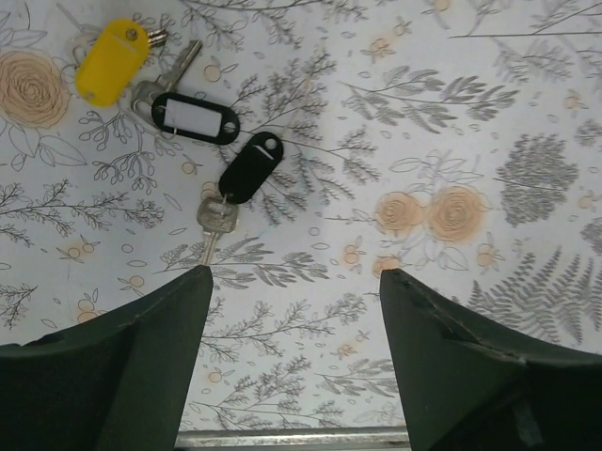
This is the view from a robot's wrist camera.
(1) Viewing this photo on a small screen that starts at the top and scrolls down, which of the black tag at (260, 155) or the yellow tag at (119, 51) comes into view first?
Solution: the yellow tag
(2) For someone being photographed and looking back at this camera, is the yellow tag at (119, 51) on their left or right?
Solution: right
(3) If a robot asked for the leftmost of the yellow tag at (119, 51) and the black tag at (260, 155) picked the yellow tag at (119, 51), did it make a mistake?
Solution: no
